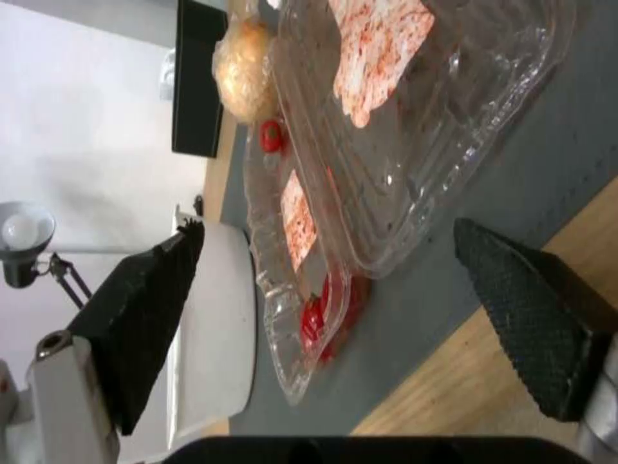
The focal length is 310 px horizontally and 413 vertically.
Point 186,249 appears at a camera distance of 114 mm.
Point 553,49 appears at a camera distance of 103 mm.
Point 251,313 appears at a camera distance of 373 mm.
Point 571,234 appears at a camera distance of 99 mm.
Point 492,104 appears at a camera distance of 119 mm.
